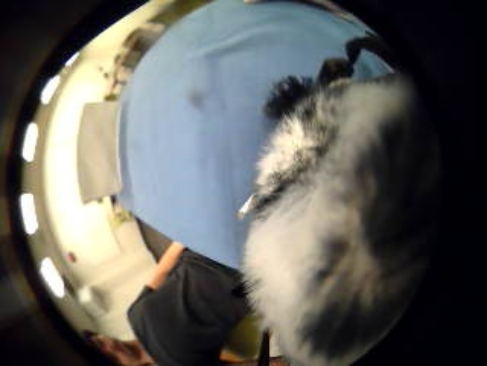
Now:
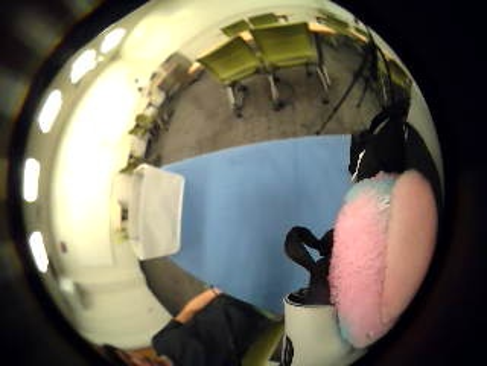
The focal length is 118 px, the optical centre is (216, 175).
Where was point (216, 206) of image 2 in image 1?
[132, 98]
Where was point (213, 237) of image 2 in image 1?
[130, 139]
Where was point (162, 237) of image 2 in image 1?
[99, 173]
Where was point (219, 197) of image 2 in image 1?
[134, 86]
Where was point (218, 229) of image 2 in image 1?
[132, 124]
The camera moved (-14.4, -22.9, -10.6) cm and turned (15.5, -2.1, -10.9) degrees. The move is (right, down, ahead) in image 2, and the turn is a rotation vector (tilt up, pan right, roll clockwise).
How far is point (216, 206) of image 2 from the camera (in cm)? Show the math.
Match in image 1: (132, 98)
Lens distortion: too large to triangulate
Estimated depth ≈ 34.0 cm
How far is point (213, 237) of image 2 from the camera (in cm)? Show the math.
Match in image 1: (130, 139)
Lens distortion: too large to triangulate
Estimated depth ≈ 32.5 cm
